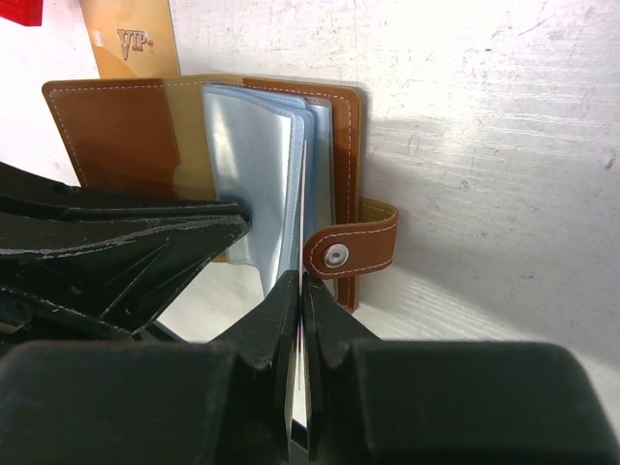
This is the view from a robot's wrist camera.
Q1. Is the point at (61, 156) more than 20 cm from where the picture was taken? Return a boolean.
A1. true

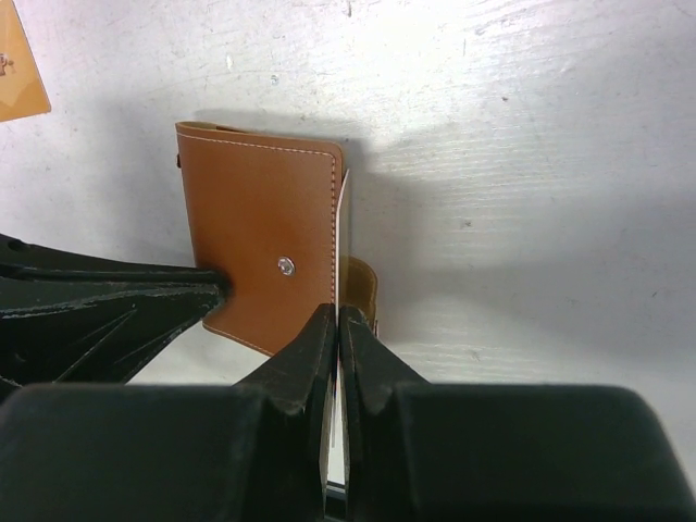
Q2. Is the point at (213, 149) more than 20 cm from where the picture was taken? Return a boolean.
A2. false

